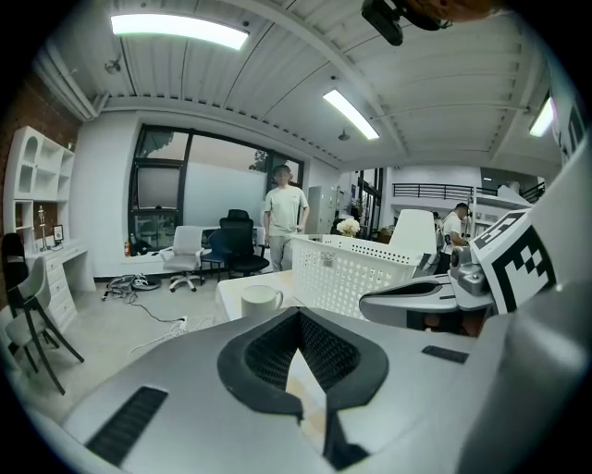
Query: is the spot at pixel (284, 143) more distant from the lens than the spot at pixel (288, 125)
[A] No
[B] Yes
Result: [B] Yes
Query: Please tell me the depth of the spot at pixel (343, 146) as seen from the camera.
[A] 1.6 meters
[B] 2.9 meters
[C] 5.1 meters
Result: [B] 2.9 meters
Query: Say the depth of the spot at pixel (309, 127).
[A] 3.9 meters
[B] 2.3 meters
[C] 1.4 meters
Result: [B] 2.3 meters
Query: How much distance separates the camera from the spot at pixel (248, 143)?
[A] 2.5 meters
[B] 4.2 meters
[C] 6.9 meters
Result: [A] 2.5 meters
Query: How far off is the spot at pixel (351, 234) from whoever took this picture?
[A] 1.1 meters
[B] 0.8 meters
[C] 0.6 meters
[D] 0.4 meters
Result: [B] 0.8 meters
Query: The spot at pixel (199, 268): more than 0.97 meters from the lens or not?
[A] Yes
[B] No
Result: [A] Yes
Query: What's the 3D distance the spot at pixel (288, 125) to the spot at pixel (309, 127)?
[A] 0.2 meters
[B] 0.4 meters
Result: [B] 0.4 meters
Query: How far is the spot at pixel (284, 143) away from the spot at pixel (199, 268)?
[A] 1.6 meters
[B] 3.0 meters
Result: [B] 3.0 meters
